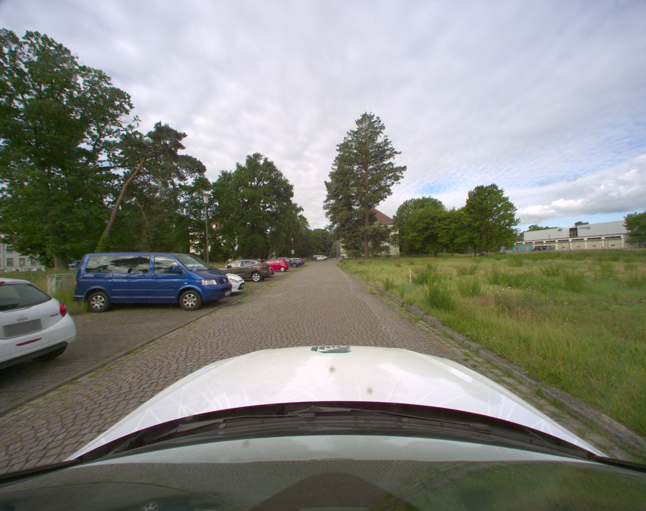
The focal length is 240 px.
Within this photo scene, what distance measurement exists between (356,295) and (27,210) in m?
40.3

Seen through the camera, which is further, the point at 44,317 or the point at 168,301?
the point at 168,301

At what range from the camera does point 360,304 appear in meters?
7.55

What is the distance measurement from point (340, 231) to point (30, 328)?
47817 mm

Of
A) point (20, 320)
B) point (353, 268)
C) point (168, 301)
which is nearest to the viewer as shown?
point (20, 320)

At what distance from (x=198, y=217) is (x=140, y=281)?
143ft

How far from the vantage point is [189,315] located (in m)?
7.44

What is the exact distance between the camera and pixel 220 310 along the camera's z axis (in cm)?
810

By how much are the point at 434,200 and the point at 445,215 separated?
25088 millimetres

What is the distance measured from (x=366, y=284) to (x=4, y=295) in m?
11.9

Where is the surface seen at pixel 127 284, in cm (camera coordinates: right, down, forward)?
(-652, 96, 789)

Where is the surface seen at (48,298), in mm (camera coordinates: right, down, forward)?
(-4479, 708, 3879)

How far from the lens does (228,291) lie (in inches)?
350

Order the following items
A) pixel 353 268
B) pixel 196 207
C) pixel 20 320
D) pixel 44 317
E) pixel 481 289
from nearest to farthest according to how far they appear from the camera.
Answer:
pixel 20 320 < pixel 44 317 < pixel 481 289 < pixel 353 268 < pixel 196 207

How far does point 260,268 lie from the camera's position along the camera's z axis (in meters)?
17.0

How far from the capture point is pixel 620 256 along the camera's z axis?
67.5 ft

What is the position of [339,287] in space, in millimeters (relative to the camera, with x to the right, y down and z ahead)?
(592, 1615, 11942)

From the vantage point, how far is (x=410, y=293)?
27.4 ft

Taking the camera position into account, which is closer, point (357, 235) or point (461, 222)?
point (461, 222)

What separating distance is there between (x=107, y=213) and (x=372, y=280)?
3508 centimetres

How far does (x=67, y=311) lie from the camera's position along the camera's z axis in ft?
13.7

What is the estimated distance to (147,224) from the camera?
30980 mm
